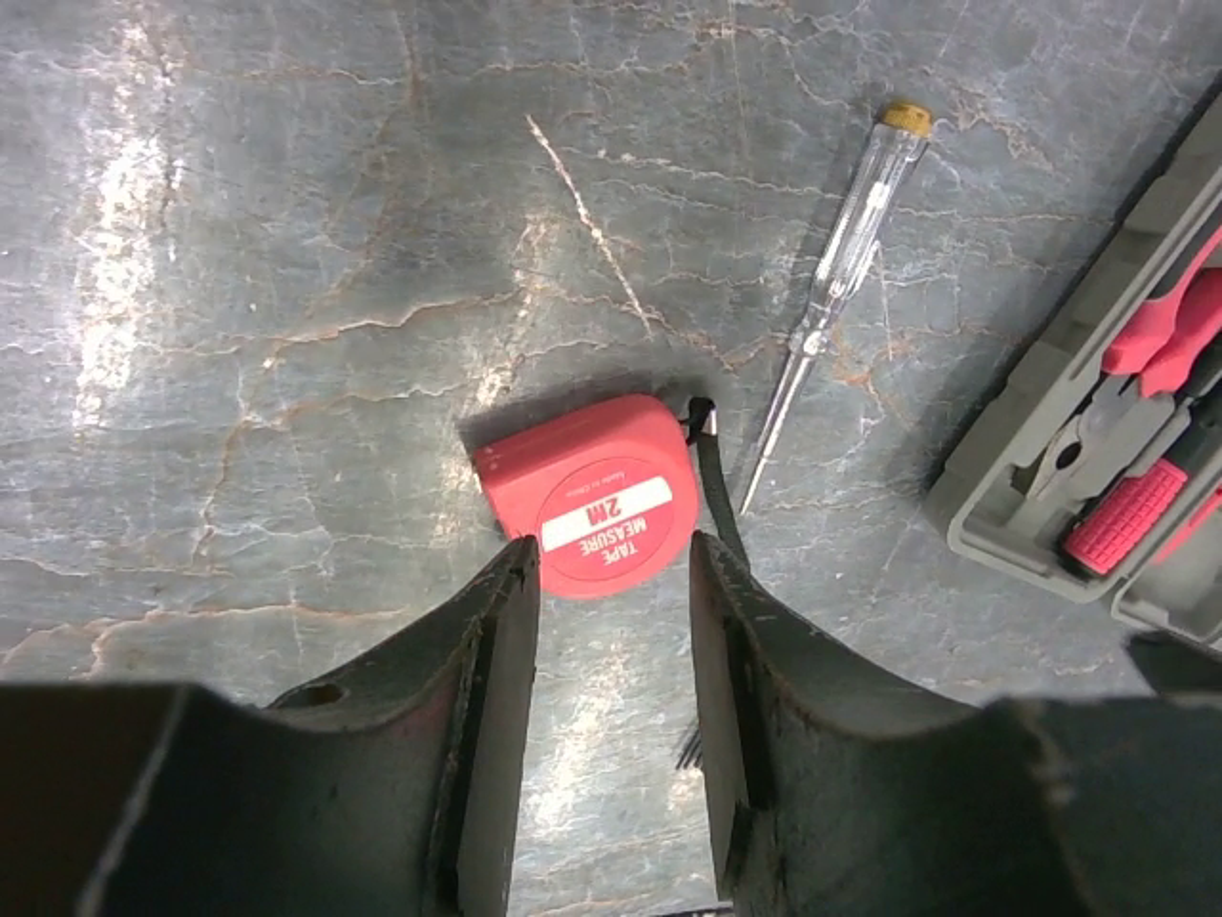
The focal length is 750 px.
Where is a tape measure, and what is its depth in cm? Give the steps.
Pixel: (583, 497)
Edges: (507, 537), (692, 463)
Size in pixels = √((692 − 507)² + (537 − 463)²) = 199 px
Physical size ≈ 5.7 cm
Depth = focal length × physical size / size in pixels = 750 × 5.7 / 199 = 21.5 cm
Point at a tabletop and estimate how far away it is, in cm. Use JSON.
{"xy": [228, 289], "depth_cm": 17.4}
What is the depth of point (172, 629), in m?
0.211
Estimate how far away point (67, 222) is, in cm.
15.7
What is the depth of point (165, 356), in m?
0.176
